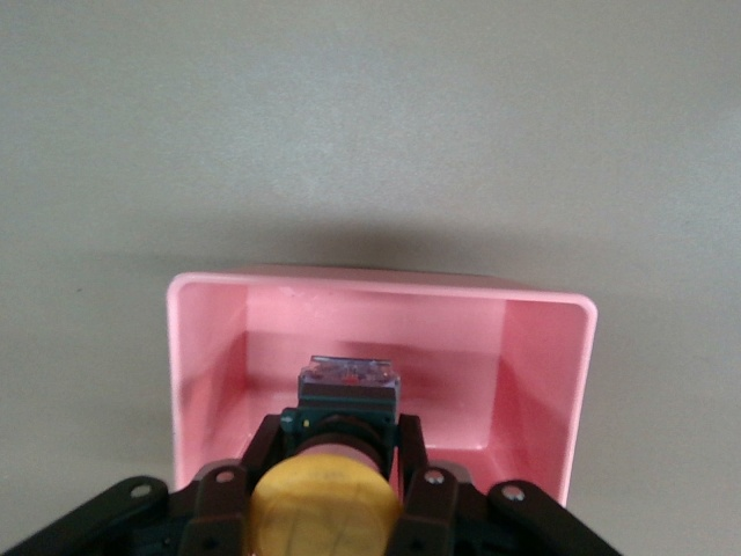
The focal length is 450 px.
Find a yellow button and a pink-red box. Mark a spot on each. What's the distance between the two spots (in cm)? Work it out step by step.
Yellow button: at (322, 510), depth ≈ 10.4 cm
Pink-red box: at (382, 286), depth ≈ 15.9 cm
Gap in the image plane ≈ 5.3 cm
Depth gap = 15.9 - 10.4 = 5.5 cm
Straight-line distance = sqrt(gap in the image plane^2 + depth gap^2) = sqrt(5.3^2 + 5.5^2) = 7.6 cm
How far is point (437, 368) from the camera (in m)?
0.227
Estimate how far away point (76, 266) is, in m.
0.213
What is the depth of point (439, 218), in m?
0.214
